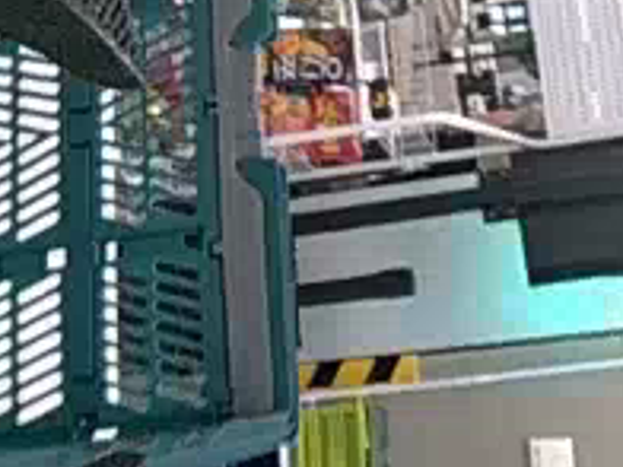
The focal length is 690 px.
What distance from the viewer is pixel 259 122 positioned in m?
0.46

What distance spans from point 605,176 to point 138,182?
42.05 inches

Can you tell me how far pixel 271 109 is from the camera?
1541mm

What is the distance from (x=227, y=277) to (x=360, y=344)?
1.84 m

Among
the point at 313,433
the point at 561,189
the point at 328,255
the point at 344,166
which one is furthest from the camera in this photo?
the point at 328,255

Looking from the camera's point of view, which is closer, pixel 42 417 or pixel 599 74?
pixel 42 417

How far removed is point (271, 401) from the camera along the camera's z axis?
419 mm

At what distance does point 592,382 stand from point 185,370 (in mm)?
1763

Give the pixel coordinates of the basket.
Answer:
(252, 271)

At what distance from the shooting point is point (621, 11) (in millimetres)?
1426

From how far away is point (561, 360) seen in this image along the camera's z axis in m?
1.97

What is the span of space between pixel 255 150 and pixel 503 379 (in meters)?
1.57

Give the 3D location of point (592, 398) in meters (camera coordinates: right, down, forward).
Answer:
(0.825, 0.487, 1.911)

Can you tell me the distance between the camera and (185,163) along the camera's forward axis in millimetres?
474

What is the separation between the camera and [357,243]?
2.31m

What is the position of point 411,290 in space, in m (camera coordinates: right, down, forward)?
(0.249, 0.142, 1.684)

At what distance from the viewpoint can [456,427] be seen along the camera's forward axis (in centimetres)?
203.9
